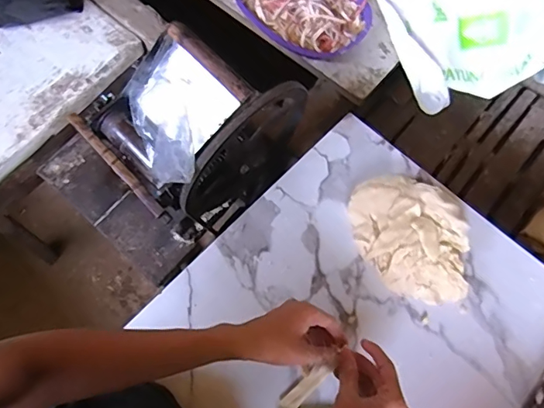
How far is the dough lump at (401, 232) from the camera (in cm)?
65.2
